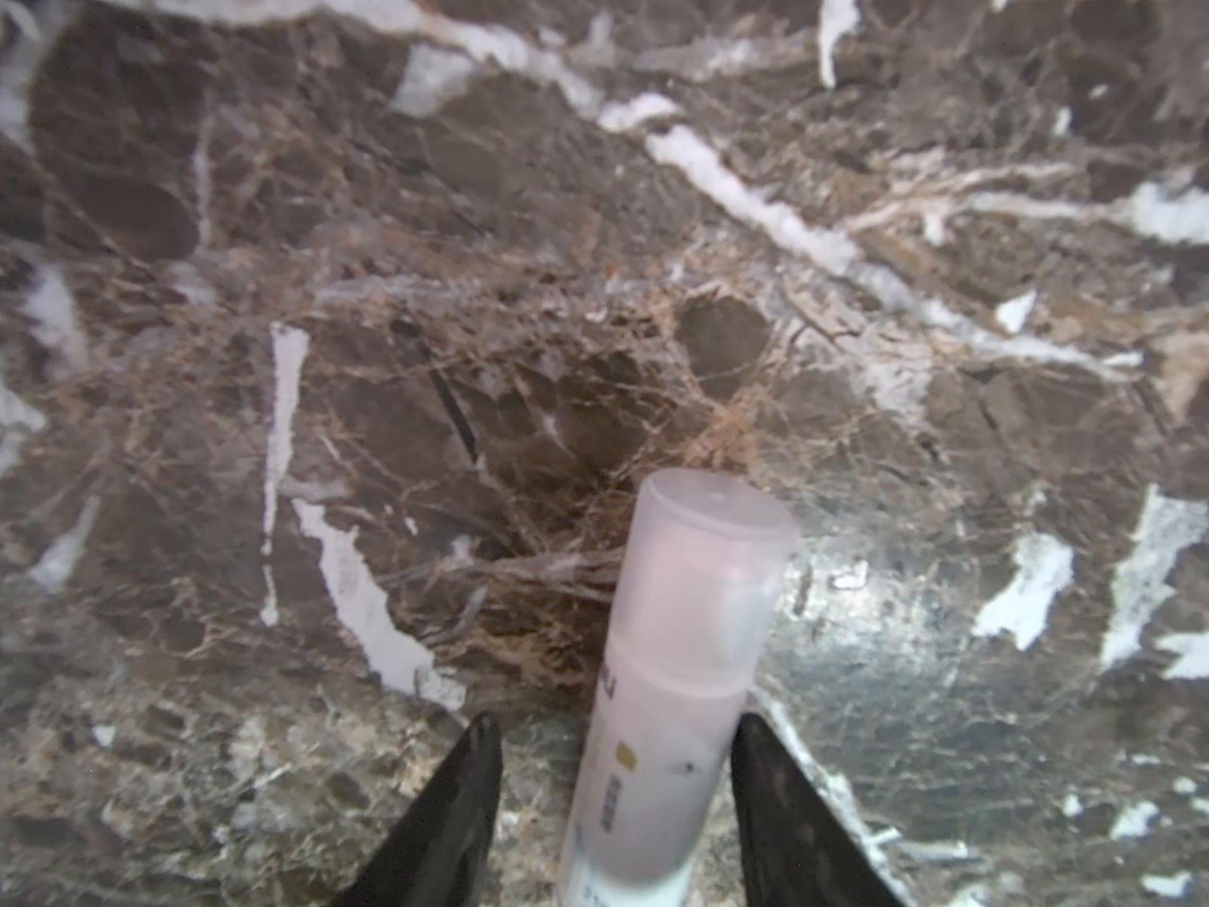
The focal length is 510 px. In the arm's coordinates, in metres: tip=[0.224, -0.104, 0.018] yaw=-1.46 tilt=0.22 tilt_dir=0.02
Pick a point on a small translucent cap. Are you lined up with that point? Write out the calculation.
Small translucent cap: pixel (712, 533)
Spot straight below the gripper: (610, 746)
Offset right in the picture ≈ 0.014 m
Offset up in the picture ≈ 0.045 m
Picture right, in the arm's axes = (cos(yaw), sin(yaw)) = (cos(-1.46), sin(-1.46)) = (0.111, -0.994)
Picture up, in the arm's axes = (-sin(yaw), cos(yaw)) = (0.994, 0.111)
Move = offset right · picture right + offset up · picture up = 0.014 · (0.111, -0.994) + 0.045 · (0.994, 0.111) = (0.046, -0.009) m
Target = tip + move = (0.224, -0.104) + (0.046, -0.009) = (0.270, -0.113) m
Length of the move = √(0.046² + (-0.009)²) = 0.047 m
Lined up (within 0.02 m)? 0.047 ≥ 0.02, so no
